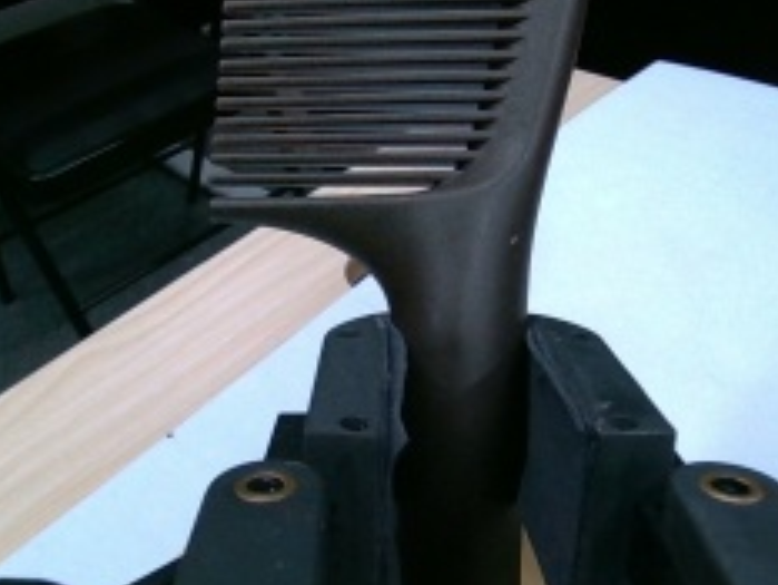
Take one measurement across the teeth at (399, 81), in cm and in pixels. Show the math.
Physical size ≈ 3.9 cm
Edges: (222, 81), (505, 81)
Apparent size = 505 − 222 = 283 px
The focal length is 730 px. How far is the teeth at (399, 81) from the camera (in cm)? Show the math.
Depth = focal length × physical size ÷ apparent size = 730 × 3.9 ÷ 283 = 10.1 cm
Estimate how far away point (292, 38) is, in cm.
9.9
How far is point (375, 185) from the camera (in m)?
0.100
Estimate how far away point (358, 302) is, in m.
0.324
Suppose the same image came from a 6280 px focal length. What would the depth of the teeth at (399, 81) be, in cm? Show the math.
Depth = focal length × physical size ÷ apparent size = 6280 × 3.9 ÷ 283 = 86.5 cm
